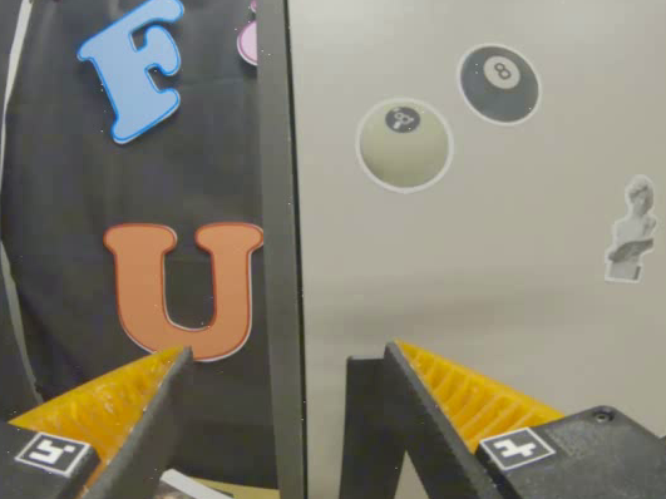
Q: depth from camera for the spot at (242, 47)
A: 69.0 cm
Q: If I'm looking through this camera, how far away is the spot at (327, 311)?
A: 23.4 cm
Q: What is the direct line distance between the spot at (102, 223) and the spot at (327, 311)?
A: 65.4 cm
Q: what depth is the spot at (358, 161) at
A: 22.4 cm
Q: What's the length of the vector from the spot at (206, 315) to the spot at (78, 114)?
A: 56.1 cm
Q: Depth to the spot at (320, 342), please.
A: 23.6 cm
Q: Tell me how far into the scene the spot at (102, 223) sits, measured from the camera.
A: 70.2 cm
Q: Depth reading at the spot at (206, 315)?
A: 69.9 cm
